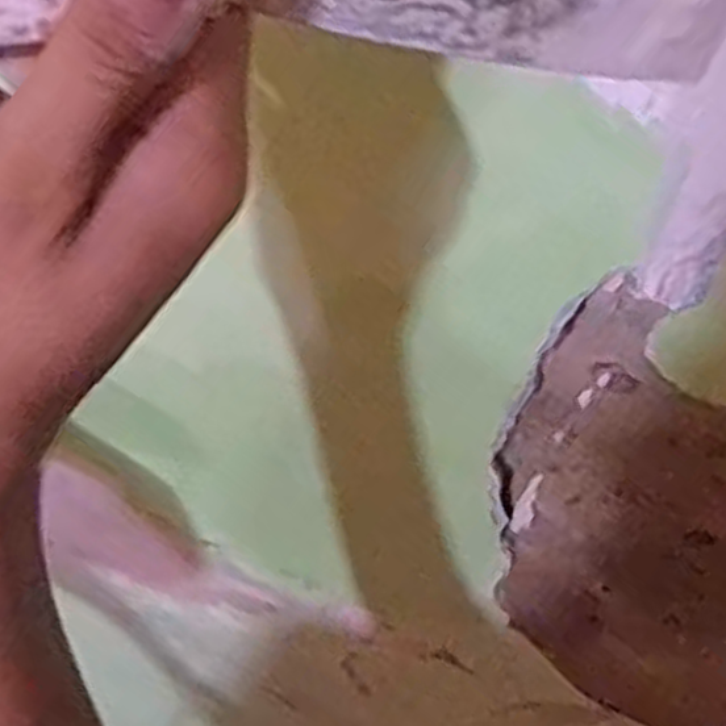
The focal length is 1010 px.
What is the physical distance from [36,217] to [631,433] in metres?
0.255

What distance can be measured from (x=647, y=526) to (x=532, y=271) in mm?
150

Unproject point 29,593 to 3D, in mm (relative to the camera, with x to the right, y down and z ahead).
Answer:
(-84, 58, 256)

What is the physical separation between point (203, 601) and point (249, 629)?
36mm

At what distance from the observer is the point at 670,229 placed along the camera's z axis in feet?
0.923

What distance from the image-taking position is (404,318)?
1.210 feet

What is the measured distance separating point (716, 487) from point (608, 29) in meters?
0.203

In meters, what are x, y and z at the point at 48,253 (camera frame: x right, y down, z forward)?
(-0.055, -0.019, 0.176)

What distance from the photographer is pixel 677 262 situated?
0.950 ft

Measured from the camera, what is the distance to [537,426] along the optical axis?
0.390 metres

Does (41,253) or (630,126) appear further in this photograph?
(630,126)

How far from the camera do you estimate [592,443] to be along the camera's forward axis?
0.388 metres

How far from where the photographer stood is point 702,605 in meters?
0.438

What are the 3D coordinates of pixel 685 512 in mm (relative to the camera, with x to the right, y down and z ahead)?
(126, 58, 395)

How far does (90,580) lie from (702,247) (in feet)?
1.805

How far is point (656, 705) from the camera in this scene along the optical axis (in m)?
0.521

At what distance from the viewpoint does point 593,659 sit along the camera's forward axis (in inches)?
19.98

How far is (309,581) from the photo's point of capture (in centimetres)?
57.8

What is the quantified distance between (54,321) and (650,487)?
0.905ft
